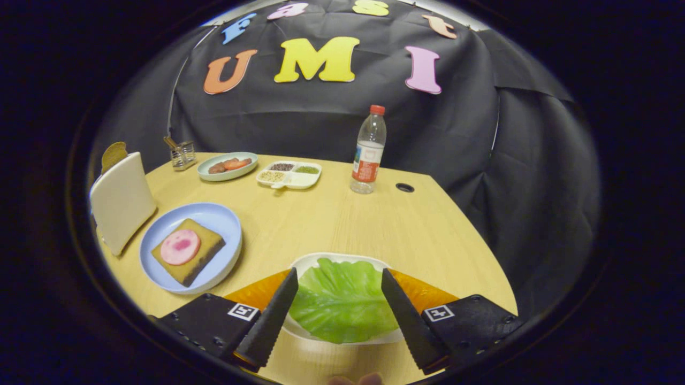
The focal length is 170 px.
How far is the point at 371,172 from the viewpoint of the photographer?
398 mm

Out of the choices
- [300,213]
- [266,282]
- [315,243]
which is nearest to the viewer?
[266,282]

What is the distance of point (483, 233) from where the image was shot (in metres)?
0.622

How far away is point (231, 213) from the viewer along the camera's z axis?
240mm

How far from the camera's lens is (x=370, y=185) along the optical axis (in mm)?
423

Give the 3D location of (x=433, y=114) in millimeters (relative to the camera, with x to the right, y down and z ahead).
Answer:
(382, -413, 611)

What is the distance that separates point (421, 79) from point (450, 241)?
0.723 meters

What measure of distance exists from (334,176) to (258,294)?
0.455 m

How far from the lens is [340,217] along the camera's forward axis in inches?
12.96

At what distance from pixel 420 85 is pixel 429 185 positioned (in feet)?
1.630

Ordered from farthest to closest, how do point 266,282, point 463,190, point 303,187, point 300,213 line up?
point 463,190 → point 303,187 → point 300,213 → point 266,282

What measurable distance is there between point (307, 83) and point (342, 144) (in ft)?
1.181

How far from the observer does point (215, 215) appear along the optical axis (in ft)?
0.821

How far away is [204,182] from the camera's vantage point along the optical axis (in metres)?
0.393

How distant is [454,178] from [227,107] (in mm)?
1215

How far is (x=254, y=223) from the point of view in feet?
0.907

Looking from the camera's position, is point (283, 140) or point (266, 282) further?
point (283, 140)

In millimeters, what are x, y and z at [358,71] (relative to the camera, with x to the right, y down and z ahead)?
(45, -595, 532)

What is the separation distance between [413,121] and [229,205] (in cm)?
74.7

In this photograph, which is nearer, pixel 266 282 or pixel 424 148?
pixel 266 282

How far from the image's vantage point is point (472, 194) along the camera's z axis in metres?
0.735

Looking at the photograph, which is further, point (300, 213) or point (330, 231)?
point (300, 213)

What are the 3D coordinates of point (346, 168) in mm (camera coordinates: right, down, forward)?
(-4, -108, 592)
